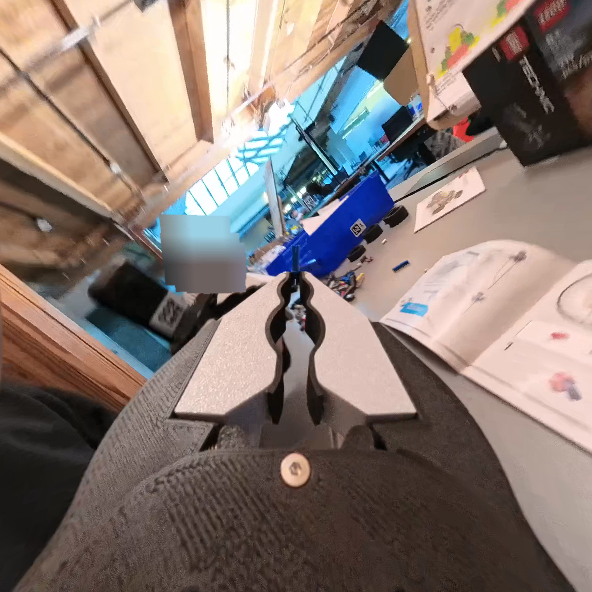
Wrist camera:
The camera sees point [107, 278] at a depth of twenty-one centimetres.
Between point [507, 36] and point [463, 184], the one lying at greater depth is point [463, 184].
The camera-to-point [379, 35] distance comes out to one hundred fifty-one centimetres.
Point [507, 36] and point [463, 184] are twenty centimetres apart.
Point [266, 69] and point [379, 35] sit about four hundred thirty-three centimetres from each other.
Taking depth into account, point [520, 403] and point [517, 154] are thirty-two centimetres apart.
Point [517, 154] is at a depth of thirty centimetres.
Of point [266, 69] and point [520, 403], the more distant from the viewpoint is point [266, 69].
